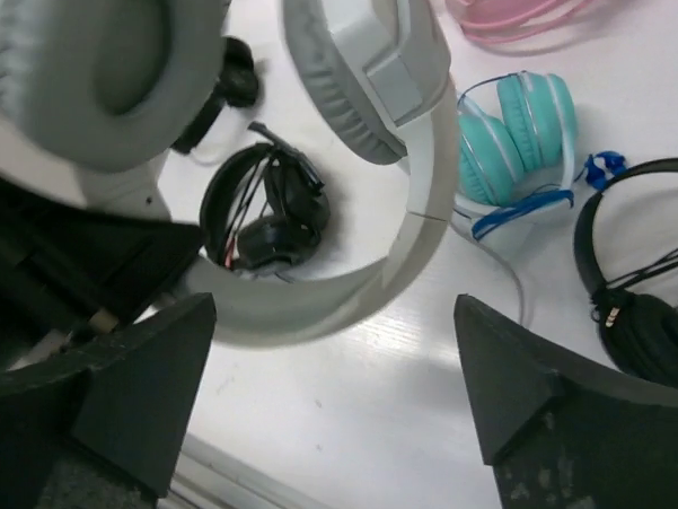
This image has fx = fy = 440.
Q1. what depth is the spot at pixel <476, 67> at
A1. That's 18.8 in.

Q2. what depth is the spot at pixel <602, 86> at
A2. That's 15.9 in.

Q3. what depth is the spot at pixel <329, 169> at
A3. That's 20.9 in.

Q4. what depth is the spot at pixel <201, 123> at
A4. That's 22.8 in.

